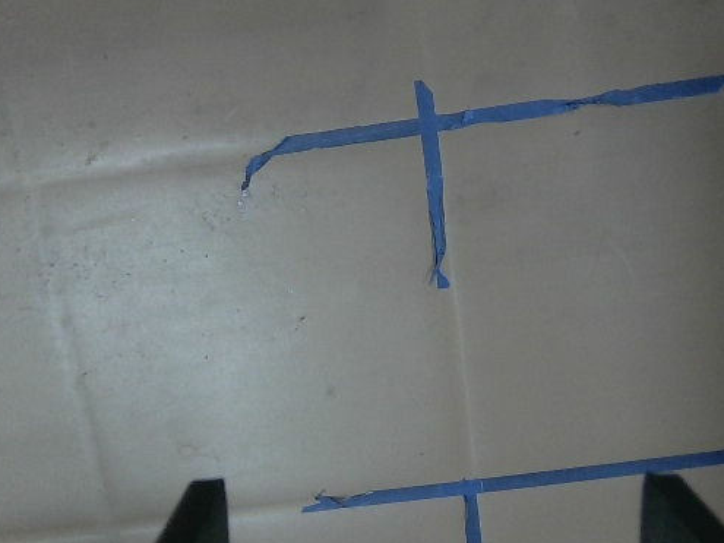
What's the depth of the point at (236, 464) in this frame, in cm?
about 46.3 cm
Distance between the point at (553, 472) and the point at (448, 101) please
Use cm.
about 25.3 cm
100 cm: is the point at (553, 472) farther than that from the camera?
no
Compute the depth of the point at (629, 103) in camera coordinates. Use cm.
about 39.8 cm
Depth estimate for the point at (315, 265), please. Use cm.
about 42.9 cm
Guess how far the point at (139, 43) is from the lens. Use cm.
about 40.2 cm
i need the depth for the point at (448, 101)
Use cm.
about 40.2 cm
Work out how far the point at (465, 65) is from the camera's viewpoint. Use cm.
about 39.7 cm
